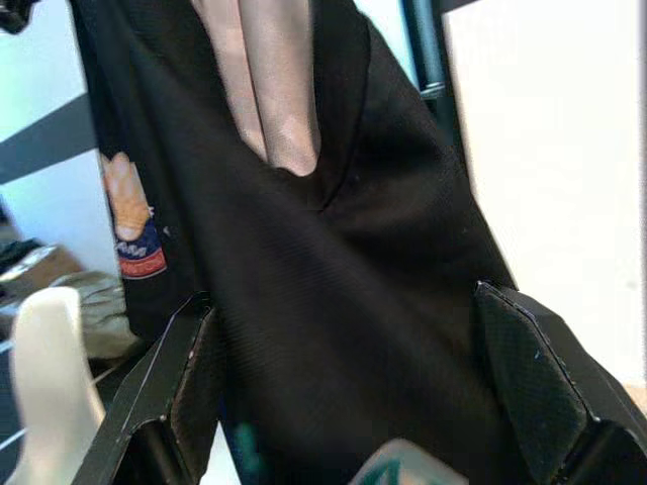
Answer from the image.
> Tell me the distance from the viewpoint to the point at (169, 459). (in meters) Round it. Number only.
0.07
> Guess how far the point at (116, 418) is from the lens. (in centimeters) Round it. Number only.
7
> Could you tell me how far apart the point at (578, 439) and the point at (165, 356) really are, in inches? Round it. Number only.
3
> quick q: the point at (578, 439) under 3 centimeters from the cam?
No
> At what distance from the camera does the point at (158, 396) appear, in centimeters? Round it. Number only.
7
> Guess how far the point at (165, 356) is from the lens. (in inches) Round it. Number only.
3
